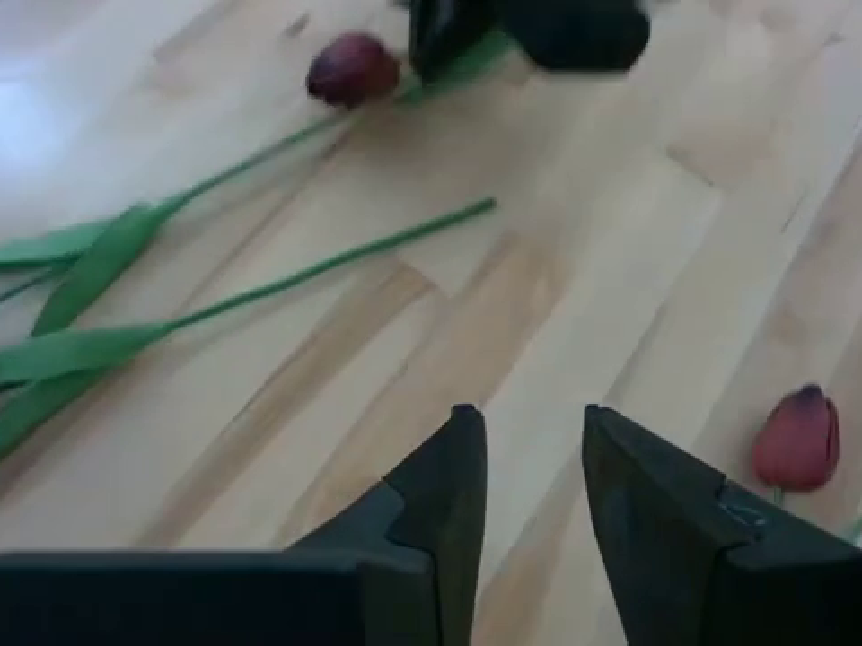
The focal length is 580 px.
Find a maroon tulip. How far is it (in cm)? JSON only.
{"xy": [796, 442], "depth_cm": 24.4}
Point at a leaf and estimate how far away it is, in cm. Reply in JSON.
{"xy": [38, 402], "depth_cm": 24.2}
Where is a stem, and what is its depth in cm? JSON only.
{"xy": [485, 205], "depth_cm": 30.5}
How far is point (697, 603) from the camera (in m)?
0.063
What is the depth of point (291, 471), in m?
0.250
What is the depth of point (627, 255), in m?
0.302
